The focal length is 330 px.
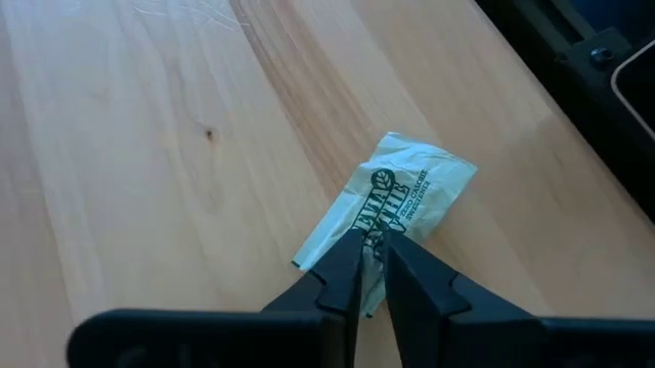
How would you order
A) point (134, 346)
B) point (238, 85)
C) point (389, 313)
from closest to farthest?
point (134, 346), point (389, 313), point (238, 85)

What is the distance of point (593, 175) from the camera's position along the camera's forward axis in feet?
0.359

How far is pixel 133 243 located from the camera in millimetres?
100

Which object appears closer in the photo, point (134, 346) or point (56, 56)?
point (134, 346)

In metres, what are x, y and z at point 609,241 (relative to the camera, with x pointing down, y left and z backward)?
(0.017, -0.088, -0.103)

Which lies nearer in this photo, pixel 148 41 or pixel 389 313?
pixel 389 313

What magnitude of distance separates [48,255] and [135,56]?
0.073 meters

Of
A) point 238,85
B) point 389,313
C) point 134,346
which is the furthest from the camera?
point 238,85

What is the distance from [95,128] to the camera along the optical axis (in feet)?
0.360

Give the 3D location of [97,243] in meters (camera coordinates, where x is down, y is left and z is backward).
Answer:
(0.017, 0.071, -0.100)

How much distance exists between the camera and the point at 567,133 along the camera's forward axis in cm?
11.4

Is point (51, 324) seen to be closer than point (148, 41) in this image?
Yes

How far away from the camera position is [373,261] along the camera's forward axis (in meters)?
0.095

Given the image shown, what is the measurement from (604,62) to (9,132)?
0.659 ft

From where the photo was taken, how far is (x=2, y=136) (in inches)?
4.32

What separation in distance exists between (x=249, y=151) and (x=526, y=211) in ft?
0.300

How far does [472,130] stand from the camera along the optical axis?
0.114 metres

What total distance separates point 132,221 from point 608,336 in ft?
0.369

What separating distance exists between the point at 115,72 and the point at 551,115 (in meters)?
0.155

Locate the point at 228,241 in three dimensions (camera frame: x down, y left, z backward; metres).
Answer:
(0.016, 0.030, -0.099)

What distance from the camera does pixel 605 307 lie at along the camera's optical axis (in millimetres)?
98

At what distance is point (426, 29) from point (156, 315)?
0.420 feet

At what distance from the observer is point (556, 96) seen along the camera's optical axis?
0.119m
